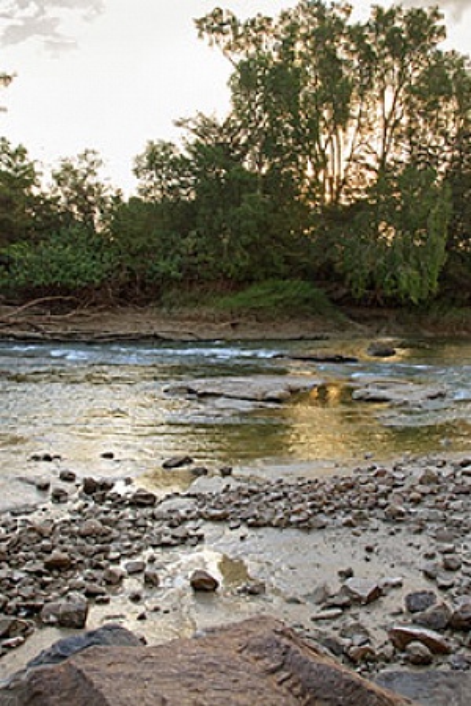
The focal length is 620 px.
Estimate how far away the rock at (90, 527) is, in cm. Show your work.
Opposite edges: (78, 530), (104, 528)
Real size ≈ 18.8 cm
Size in pixels = √((104 - 78)² + (530 - 528)²) = 26 px
Distance from the camera = focal length × real size / size in pixels = 620 × 18.8 / 26 = 448.3 cm
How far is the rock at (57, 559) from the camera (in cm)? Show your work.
Opposite edges: (44, 561), (71, 561)
Real size ≈ 16.6 cm
Size in pixels = 71 - 44 = 27 px
Distance from the camera = focal length × real size / size in pixels = 620 × 16.6 / 27 = 381.2 cm
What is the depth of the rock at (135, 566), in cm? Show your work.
Opposite edges: (124, 567), (145, 567)
Real size ≈ 13.4 cm
Size in pixels = 145 - 124 = 21 px
Distance from the camera = focal length × real size / size in pixels = 620 × 13.4 / 21 = 395.6 cm
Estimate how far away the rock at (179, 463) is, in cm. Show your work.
Opposite edges: (161, 465), (192, 459)
Real size ≈ 33.2 cm
Size in pixels = √((192 - 161)² + (465 - 459)²) = 32 px
Distance from the camera = focal length × real size / size in pixels = 620 × 33.2 / 32 = 643.2 cm
